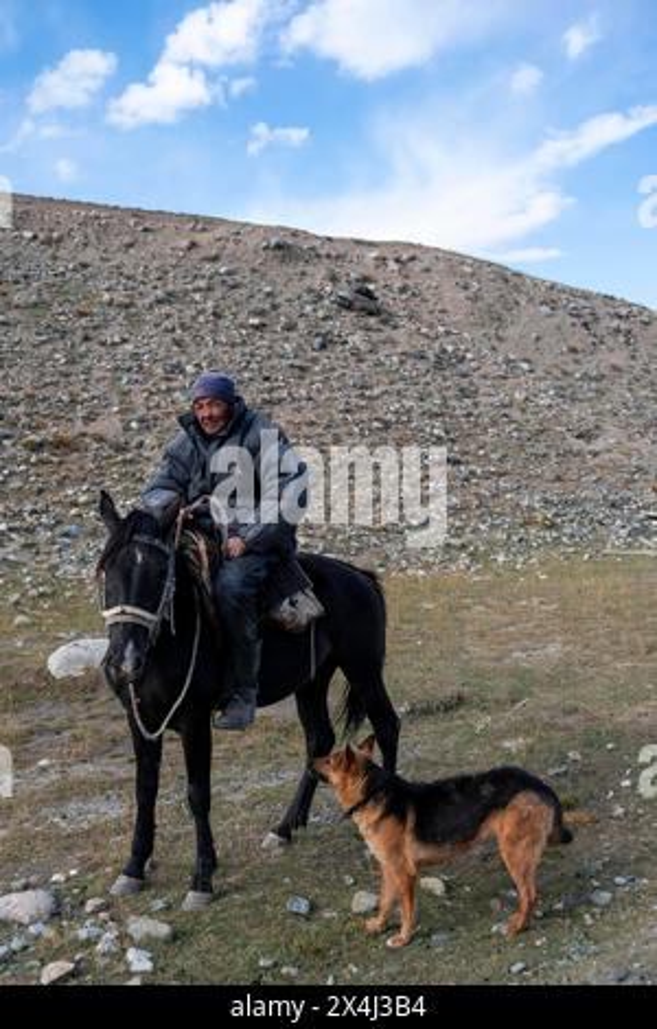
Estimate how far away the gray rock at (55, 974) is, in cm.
579.3
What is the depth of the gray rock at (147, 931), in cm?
620.3
